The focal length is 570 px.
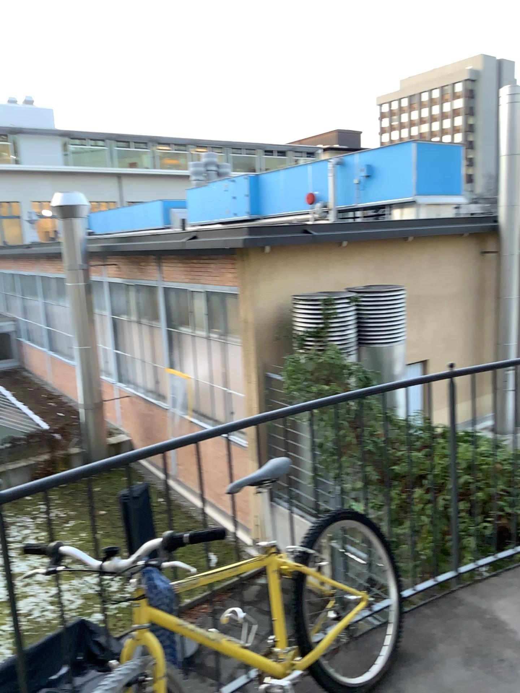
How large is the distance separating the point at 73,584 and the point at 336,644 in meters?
1.11

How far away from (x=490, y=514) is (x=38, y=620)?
83.6 inches

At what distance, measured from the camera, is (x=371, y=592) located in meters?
2.19

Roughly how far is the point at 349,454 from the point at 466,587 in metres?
0.94

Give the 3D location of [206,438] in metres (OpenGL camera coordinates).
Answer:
(-0.18, -0.34, -1.95)

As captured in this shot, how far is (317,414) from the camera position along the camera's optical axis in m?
2.21

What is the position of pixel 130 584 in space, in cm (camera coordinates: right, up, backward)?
(-39, -75, -176)

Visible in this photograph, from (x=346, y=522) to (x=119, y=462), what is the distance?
0.98 metres

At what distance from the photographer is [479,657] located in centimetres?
220

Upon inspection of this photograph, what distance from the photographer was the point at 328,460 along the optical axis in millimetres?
2262

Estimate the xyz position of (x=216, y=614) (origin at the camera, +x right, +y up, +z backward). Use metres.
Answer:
(-0.14, -0.92, -1.91)

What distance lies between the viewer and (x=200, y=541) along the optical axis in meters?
1.43

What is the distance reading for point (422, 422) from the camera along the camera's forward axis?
2.51m

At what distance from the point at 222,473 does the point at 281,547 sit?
33cm

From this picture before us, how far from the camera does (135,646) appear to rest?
152cm

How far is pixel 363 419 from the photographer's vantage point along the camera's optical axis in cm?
234

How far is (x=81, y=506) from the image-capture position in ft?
5.43
